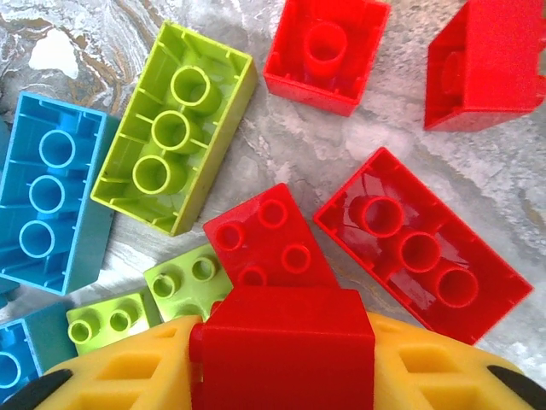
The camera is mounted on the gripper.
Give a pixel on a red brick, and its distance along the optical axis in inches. (286, 329), 2.6 inches
